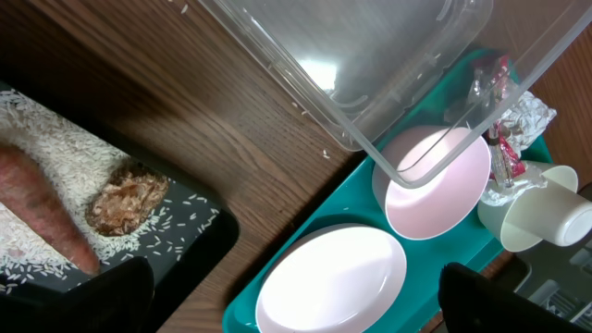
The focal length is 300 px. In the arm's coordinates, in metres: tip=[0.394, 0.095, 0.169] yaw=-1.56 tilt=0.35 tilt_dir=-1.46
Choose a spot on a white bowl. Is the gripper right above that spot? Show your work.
White bowl: pixel (334, 282)
Where the gripper would land: (223, 126)
Gap right in the picture ≈ 0.113 m
Gap up in the picture ≈ -0.204 m
Picture right, in the arm's axes = (cos(yaw), sin(yaw)) = (cos(-1.56), sin(-1.56)) = (0.011, -1.000)
Picture up, in the arm's axes = (-sin(yaw), cos(yaw)) = (1.000, 0.011)
Move = gap right * picture right + gap up * picture up = 0.113 * (0.011, -1.000) + (-0.204) * (1.000, 0.011) = (-0.203, -0.115) m
Target = tip + move = (0.394, 0.095) + (-0.203, -0.115) = (0.191, -0.020) m
Length of the move = sqrt((-0.203)^2 + (-0.115)^2) = 0.233 m
Lined up (within 0.02 m)? 0.233 >= 0.02, so no
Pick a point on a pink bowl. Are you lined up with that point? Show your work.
Pink bowl: pixel (424, 211)
Where the gripper would land: (223, 126)
Gap right in the picture ≈ 0.205 m
Gap up in the picture ≈ -0.108 m
Picture right, in the arm's axes = (cos(yaw), sin(yaw)) = (cos(-1.56), sin(-1.56)) = (0.011, -1.000)
Picture up, in the arm's axes = (-sin(yaw), cos(yaw)) = (1.000, 0.011)
Move = gap right * picture right + gap up * picture up = 0.205 * (0.011, -1.000) + (-0.108) * (1.000, 0.011) = (-0.106, -0.206) m
Target = tip + move = (0.394, 0.095) + (-0.106, -0.206) = (0.288, -0.111) m
Length of the move = sqrt((-0.106)^2 + (-0.206)^2) = 0.232 m
Lined up (within 0.02 m)? 0.232 >= 0.02, so no
